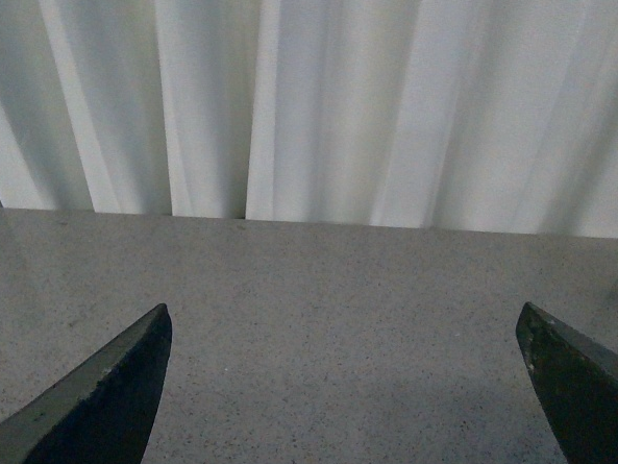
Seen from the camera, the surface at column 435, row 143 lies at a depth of 0.590 m.
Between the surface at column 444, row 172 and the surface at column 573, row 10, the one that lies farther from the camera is the surface at column 444, row 172.
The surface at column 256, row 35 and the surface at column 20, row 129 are 0.378 m apart.
